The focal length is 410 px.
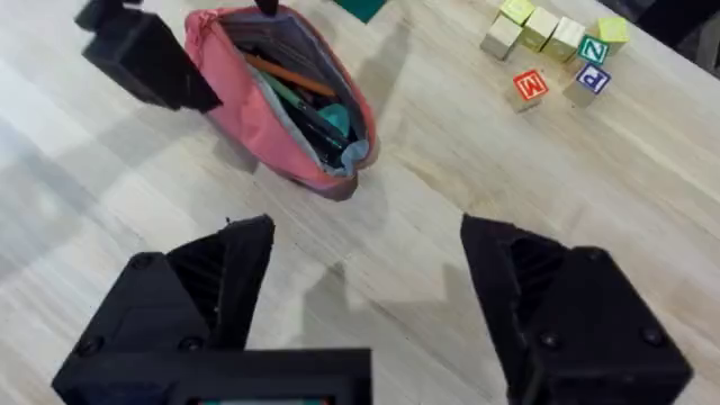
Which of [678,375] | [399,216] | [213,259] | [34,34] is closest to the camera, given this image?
[678,375]

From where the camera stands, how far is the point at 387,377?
39.8 cm

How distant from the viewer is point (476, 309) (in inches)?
16.28

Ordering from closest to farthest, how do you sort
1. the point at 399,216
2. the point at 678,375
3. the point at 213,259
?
1. the point at 678,375
2. the point at 213,259
3. the point at 399,216

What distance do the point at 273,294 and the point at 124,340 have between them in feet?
1.018

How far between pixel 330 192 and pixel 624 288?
0.331 meters

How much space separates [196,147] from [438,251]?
280 millimetres

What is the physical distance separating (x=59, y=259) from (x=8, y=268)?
0.160 feet

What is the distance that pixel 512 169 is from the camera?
0.447m

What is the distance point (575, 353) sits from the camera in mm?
103

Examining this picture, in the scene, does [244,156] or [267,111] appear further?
[244,156]

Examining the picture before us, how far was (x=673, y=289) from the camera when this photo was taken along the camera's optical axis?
42.3 cm

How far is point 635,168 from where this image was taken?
0.451 meters

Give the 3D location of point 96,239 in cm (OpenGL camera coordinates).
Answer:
(-27.5, -4.3, -42.0)

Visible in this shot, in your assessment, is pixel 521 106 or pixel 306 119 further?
pixel 521 106

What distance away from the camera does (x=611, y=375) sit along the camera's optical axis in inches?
3.87

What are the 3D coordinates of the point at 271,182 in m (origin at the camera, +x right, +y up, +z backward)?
(-0.099, 0.015, -0.437)

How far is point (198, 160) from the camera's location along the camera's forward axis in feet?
1.445

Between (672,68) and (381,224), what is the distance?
1.274 feet

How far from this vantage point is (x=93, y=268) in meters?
0.413

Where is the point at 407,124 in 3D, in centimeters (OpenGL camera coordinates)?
(4.7, 8.0, -45.6)

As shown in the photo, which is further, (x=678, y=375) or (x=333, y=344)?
(x=333, y=344)

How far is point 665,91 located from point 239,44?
47.5 cm
